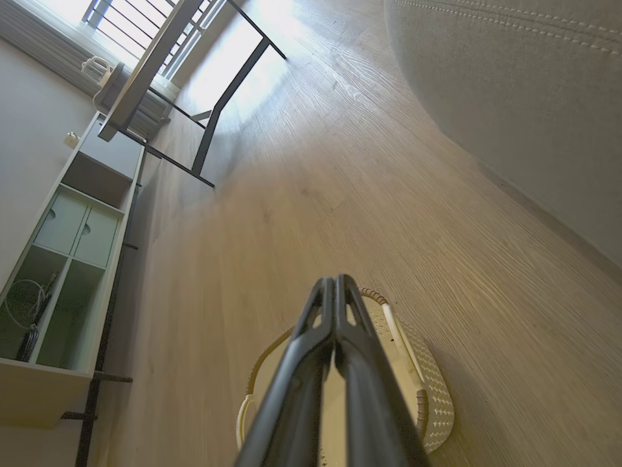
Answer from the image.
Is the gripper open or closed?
Closed
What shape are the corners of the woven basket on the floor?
The basket's corners are rounded.
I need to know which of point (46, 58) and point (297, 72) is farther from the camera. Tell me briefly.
The farther one is point (46, 58).
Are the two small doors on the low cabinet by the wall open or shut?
The two small cabinet doors are shut.
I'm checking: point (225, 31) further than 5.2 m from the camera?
nope
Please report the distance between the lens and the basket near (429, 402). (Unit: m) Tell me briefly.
0.31 m.
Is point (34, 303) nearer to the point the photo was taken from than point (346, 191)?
nope
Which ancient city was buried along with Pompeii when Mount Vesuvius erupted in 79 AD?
Herculaneum was also buried by the eruption.
